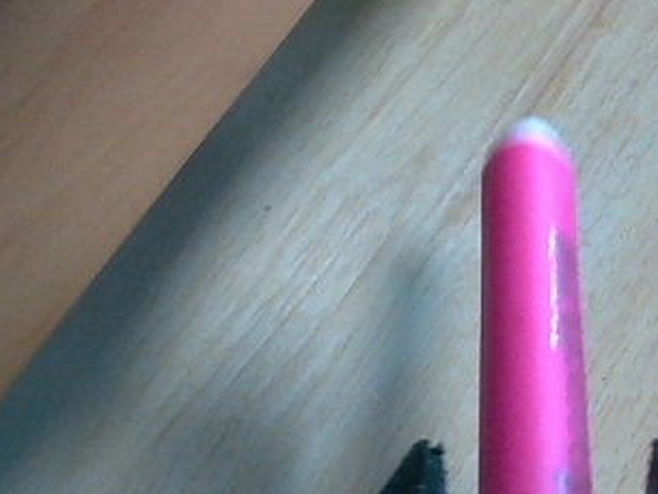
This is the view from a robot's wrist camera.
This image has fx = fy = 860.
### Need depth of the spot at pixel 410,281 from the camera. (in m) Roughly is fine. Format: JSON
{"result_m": 0.24}

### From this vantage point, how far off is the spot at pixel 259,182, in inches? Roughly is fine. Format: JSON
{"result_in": 10}

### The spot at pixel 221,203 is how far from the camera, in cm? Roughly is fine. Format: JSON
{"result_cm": 26}

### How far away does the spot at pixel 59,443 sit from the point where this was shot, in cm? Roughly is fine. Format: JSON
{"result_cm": 23}

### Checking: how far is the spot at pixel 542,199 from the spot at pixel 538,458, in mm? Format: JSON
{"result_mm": 41}

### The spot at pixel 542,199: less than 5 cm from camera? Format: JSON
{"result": false}

